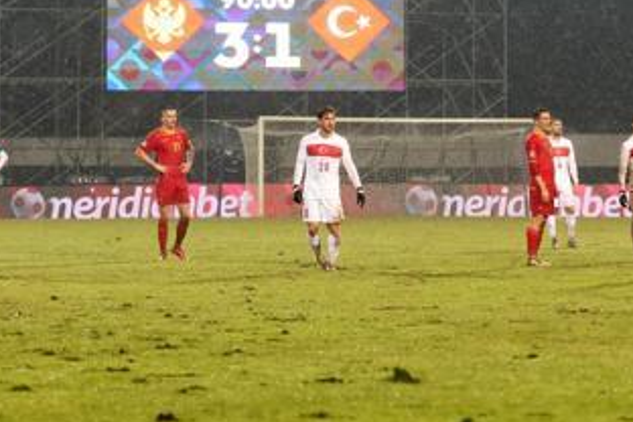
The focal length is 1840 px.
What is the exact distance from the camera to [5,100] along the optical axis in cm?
7285

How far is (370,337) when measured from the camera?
14.6 metres

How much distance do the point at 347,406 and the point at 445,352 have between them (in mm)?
3257

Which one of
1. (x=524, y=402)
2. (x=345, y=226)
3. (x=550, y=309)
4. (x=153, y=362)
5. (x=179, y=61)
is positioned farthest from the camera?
(x=179, y=61)

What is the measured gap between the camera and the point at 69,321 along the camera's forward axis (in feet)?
54.3

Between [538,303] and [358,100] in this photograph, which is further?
[358,100]

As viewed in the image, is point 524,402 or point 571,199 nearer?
point 524,402

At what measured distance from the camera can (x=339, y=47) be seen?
58.4m

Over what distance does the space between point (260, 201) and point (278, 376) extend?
147 ft

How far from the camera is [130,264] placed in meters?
27.1

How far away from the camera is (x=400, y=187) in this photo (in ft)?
186

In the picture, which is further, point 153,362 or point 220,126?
point 220,126

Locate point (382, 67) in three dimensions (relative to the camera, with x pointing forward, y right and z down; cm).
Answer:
(5894, 212, -459)

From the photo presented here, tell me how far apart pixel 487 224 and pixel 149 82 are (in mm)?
14564

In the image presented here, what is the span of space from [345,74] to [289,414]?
162 ft

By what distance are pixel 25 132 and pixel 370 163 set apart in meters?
18.5

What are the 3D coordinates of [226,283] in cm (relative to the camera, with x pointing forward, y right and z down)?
(2236, -109, 87)

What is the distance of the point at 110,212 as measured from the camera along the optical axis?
182ft

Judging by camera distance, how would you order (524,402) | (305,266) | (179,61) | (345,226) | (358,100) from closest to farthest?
(524,402)
(305,266)
(345,226)
(179,61)
(358,100)

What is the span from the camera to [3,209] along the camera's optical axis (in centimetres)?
5476

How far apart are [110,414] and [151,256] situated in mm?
19692

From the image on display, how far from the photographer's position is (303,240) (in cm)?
3639

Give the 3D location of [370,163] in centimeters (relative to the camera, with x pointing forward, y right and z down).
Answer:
(5824, 170, -151)
